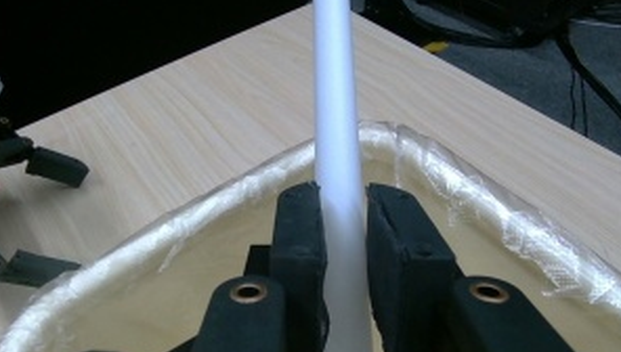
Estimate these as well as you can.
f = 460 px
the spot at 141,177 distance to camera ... 37 cm.
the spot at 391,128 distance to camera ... 18 cm.
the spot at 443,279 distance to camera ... 8 cm.
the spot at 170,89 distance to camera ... 44 cm.
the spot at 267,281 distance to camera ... 7 cm.
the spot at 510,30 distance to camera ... 154 cm.
